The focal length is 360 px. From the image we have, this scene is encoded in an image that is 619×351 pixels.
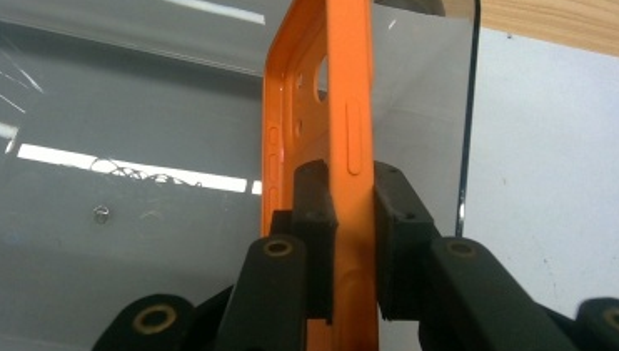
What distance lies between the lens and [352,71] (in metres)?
0.10

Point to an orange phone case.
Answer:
(326, 106)

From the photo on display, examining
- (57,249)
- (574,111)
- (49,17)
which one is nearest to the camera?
(57,249)

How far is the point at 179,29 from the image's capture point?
0.18 m

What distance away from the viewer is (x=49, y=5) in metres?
0.18

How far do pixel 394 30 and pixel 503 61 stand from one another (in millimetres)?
64

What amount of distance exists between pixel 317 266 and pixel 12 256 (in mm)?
149

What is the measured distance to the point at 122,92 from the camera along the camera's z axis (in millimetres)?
174

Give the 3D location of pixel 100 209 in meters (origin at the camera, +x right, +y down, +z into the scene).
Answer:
(-0.093, 0.015, 0.161)

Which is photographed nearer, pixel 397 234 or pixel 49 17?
pixel 397 234

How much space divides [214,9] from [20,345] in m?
0.17

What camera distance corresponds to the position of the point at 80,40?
0.581 ft

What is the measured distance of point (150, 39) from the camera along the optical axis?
0.595 ft

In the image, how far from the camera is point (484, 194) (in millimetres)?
185

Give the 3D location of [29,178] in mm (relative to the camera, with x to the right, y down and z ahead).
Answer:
(-125, 1, 161)

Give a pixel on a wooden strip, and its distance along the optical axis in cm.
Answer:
[574,15], 24.1 cm

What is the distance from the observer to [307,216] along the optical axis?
0.258 ft

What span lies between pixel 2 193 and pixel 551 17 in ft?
1.07

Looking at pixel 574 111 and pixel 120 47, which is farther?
pixel 574 111
